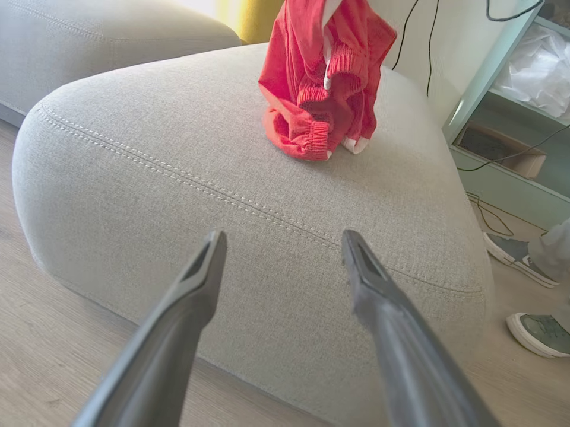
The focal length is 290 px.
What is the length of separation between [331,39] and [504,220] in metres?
1.22

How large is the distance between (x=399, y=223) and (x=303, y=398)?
212 millimetres

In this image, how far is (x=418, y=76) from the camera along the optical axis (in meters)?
1.09

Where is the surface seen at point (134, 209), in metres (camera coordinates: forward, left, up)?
(0.268, 0.139, 0.004)

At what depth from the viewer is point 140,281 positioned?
0.31 metres

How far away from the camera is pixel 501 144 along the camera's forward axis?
110.2cm

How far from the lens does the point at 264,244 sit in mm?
250

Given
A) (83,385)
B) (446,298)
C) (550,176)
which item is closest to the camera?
(446,298)

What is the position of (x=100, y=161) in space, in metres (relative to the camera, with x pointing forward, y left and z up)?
(0.268, 0.173, 0.049)

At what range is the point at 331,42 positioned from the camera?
233 mm

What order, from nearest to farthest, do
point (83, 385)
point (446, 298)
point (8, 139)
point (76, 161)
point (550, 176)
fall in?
1. point (446, 298)
2. point (76, 161)
3. point (83, 385)
4. point (8, 139)
5. point (550, 176)

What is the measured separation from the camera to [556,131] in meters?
1.02

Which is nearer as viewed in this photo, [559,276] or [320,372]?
[320,372]

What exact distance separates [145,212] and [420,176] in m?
0.29

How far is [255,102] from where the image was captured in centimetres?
35.6

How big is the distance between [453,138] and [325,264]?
1.13m

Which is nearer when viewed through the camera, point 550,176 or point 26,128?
point 26,128

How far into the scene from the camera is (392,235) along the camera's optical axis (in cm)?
24.9

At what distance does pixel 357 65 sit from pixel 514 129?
120.5 centimetres

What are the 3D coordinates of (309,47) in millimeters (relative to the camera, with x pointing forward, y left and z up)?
(234, -20, 138)

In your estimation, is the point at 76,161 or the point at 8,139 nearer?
the point at 76,161

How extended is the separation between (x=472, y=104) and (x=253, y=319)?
1159mm

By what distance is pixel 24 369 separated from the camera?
1.224 feet
